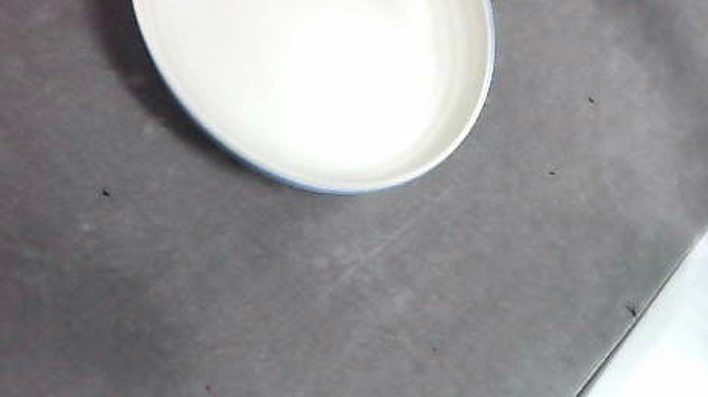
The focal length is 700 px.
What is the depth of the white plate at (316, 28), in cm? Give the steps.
Actual span ≈ 21.5 cm
Edges: (146, 40), (492, 40)
Apparent span = 492 − 146 = 346 px
Depth = focal length × actual span ÷ apparent span = 700 × 21.5 ÷ 346 = 43.5 cm
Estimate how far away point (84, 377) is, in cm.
31.8
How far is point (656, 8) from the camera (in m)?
0.591
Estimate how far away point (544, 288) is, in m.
0.444
